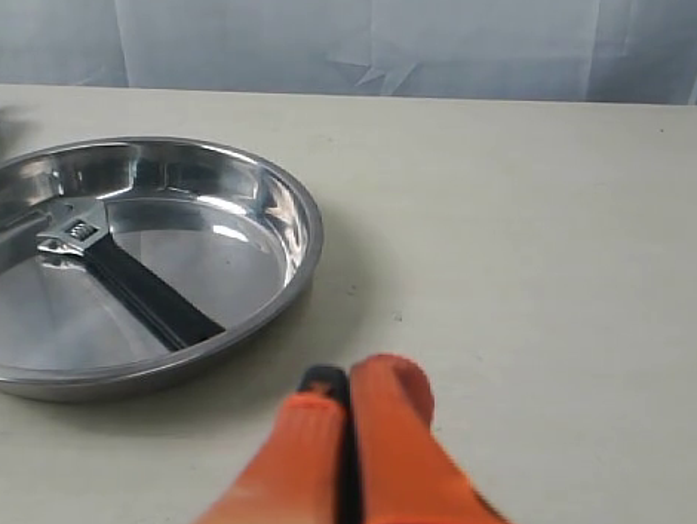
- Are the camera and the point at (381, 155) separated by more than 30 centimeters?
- Yes
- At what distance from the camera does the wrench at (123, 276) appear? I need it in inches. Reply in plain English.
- Relative to the camera, the wrench at (123, 276) sits at a depth of 16.8 inches.
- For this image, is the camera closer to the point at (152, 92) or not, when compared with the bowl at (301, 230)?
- No
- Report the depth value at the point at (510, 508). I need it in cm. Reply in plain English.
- The distance from the camera to the point at (510, 508) is 32.5 centimeters.
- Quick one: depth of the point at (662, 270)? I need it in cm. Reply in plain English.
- The distance from the camera to the point at (662, 270) is 46.7 centimeters.
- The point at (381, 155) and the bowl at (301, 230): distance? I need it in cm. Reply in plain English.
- Between the point at (381, 155) and the bowl at (301, 230), the distance is 16.7 centimeters.
